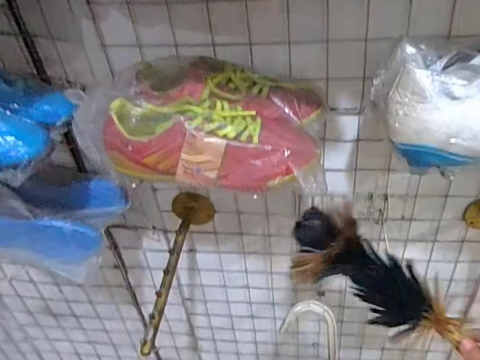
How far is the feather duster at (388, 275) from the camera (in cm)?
43.2
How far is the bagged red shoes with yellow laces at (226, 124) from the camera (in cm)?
42.6
